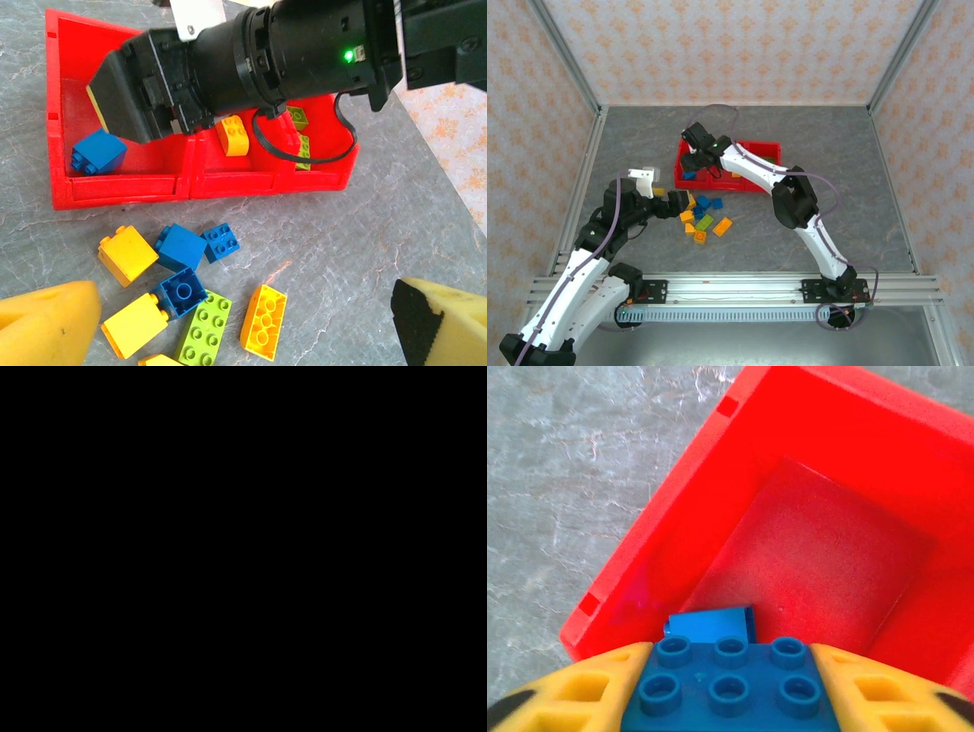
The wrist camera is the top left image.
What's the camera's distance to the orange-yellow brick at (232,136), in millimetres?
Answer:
387 millimetres
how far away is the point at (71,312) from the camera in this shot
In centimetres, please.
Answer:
8.3 centimetres
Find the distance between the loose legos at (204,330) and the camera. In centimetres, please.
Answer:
26.6 centimetres
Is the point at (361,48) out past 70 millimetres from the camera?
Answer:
yes
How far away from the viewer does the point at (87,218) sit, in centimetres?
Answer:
28.2 centimetres
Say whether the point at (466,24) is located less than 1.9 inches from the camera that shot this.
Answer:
no
